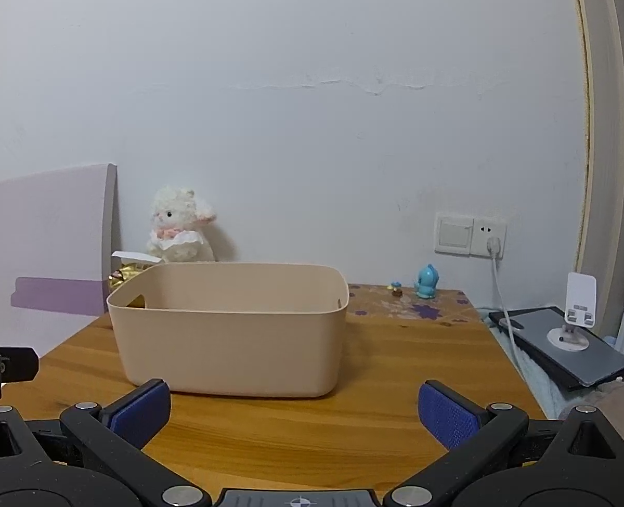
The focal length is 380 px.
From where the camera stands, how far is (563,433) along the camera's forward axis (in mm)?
68

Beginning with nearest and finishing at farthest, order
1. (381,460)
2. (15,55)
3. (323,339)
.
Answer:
(381,460) → (323,339) → (15,55)

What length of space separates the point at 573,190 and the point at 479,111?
0.30 metres

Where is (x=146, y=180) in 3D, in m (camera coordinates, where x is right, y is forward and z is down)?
(-0.412, 0.908, -0.192)

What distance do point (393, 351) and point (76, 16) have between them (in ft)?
3.93

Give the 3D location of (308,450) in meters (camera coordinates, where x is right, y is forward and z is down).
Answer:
(-0.003, 0.357, 0.197)

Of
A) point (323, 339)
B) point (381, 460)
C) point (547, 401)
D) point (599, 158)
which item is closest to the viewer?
point (381, 460)

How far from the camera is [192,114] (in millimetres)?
858

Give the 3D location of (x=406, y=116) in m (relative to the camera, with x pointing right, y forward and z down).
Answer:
(0.208, 0.802, -0.304)

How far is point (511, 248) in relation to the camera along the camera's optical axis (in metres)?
0.83

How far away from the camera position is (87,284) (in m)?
0.88

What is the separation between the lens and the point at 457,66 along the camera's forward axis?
0.76 metres

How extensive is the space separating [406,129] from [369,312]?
1.332 feet

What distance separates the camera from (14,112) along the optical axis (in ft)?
2.98

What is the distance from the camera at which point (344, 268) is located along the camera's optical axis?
2.938 ft

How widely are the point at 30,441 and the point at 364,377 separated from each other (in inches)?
18.71

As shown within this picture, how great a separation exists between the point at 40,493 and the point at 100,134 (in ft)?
3.48

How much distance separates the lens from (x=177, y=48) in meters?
0.82

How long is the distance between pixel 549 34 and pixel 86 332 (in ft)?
3.90

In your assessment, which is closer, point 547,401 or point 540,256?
point 547,401

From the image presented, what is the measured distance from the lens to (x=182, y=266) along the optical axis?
59.9 cm

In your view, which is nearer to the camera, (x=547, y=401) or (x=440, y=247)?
(x=547, y=401)
